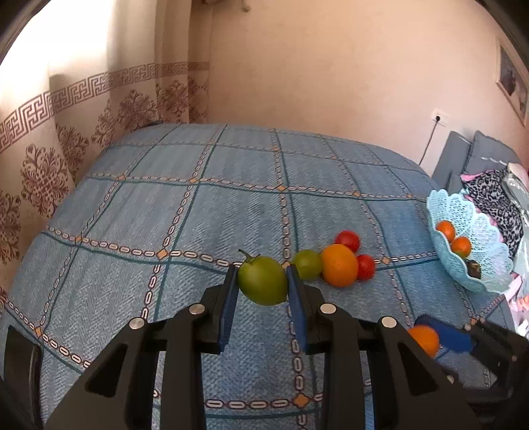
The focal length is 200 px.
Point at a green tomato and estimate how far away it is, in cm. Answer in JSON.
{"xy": [262, 283], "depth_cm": 10.6}
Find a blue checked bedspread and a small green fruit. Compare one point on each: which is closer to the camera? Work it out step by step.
Blue checked bedspread: pixel (184, 218), depth ≈ 22.0 cm
Small green fruit: pixel (307, 265), depth ≈ 17.5 cm
Compare the depths: 17.5 < 22.0
Closer: small green fruit
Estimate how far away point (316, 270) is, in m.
0.177
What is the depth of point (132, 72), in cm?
35.7
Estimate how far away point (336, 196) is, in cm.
29.3
